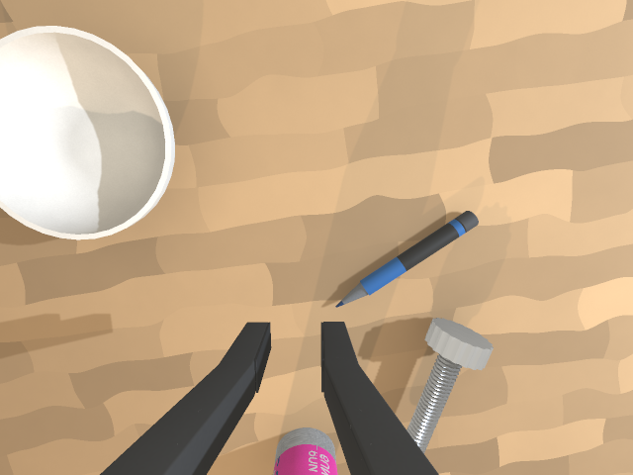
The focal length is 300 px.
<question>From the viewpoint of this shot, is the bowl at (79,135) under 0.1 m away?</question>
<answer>No.</answer>
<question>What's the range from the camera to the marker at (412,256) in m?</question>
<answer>0.195 m.</answer>
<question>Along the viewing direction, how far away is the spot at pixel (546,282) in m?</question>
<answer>0.213 m.</answer>
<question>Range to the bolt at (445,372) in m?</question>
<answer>0.195 m.</answer>
